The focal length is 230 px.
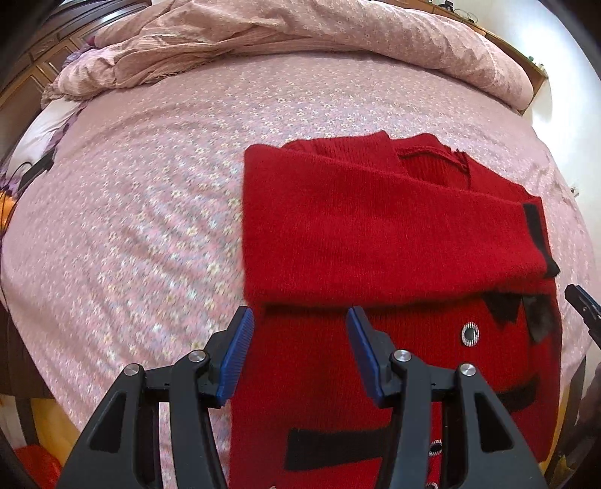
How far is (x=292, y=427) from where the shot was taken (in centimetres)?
14.0

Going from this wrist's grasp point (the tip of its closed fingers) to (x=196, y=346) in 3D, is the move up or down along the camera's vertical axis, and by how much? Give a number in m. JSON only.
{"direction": "down", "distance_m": 0.041}

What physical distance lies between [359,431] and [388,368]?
0.121 m

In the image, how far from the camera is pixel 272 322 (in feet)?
0.544

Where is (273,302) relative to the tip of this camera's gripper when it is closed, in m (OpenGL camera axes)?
(-0.018, 0.001, -0.024)

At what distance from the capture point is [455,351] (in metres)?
0.158

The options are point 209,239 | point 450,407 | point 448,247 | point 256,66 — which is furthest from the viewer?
point 256,66

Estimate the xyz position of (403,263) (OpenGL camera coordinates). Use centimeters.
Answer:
(7.8, -0.8, -16.4)

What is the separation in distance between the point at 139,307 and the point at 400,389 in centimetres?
21.2

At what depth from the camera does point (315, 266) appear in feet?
0.528

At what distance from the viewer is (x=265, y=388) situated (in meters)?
0.149

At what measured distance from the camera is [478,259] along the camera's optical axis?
0.539ft

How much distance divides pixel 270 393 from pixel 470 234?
0.227 metres

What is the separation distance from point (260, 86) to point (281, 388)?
1.377ft

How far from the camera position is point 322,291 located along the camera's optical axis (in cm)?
15.5

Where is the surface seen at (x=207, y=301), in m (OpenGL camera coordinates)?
(-0.077, -0.040, -0.178)

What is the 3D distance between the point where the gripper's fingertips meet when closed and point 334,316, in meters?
0.047

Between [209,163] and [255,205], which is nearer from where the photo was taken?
[255,205]

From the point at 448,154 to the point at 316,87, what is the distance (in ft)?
0.784

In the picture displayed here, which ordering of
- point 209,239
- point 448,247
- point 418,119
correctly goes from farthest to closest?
1. point 418,119
2. point 209,239
3. point 448,247

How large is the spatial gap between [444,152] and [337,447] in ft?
1.085

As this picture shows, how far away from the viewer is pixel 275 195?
179mm

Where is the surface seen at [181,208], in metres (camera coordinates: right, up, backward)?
(-0.122, 0.045, -0.212)

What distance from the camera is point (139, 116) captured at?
286 millimetres

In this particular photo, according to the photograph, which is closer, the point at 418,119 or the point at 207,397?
the point at 207,397

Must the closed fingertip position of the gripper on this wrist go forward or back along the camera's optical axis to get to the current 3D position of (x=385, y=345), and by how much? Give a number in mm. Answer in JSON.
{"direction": "back", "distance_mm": 47}
